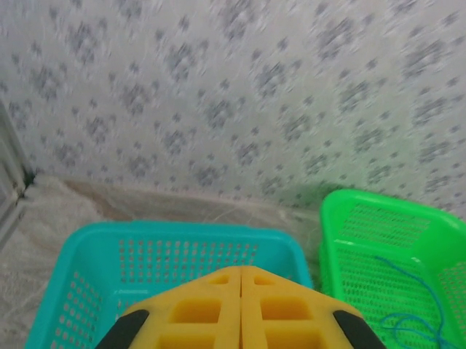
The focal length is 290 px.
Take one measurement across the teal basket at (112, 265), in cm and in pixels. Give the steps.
True size ≈ 25.3 cm
Edges: (43, 299), (282, 233)
Size in the image = √((282 - 43)² + (299 - 233)²) = 248 px
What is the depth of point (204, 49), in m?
0.341
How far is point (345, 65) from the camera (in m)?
0.355
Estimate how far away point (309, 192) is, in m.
0.524
